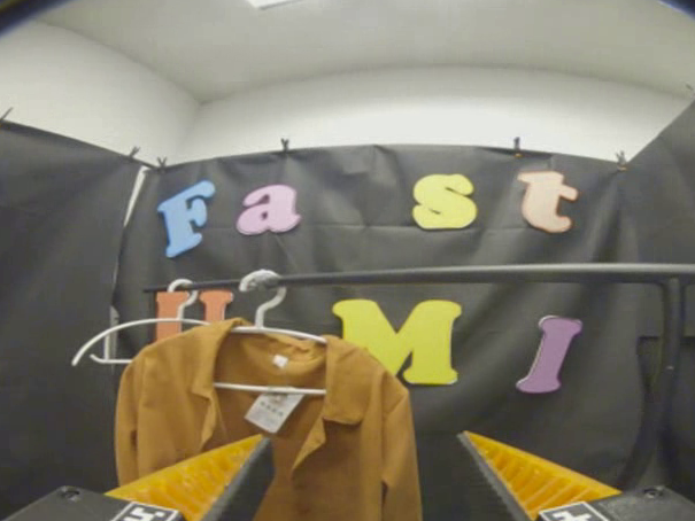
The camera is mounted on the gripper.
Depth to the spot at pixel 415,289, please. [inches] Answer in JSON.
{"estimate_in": 37.1}
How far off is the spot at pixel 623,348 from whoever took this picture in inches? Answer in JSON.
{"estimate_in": 28.5}
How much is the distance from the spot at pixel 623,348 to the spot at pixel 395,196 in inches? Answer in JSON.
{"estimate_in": 33.5}
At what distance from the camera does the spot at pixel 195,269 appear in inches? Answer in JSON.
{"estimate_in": 42.1}
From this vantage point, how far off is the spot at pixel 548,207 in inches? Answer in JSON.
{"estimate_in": 35.5}
